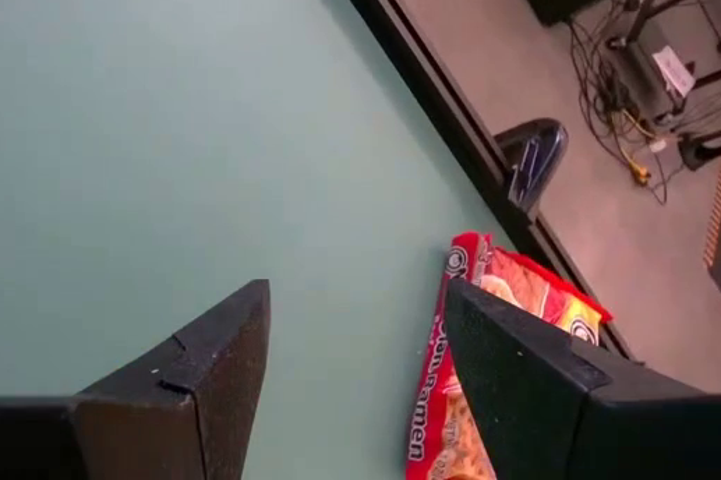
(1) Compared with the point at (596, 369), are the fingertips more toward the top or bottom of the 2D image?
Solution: top
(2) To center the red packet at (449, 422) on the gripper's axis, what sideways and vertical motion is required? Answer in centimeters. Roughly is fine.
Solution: right: 4 centimeters, down: 10 centimeters
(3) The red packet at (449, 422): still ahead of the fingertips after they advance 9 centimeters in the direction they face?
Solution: nope
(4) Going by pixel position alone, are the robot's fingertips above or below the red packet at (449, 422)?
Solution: above
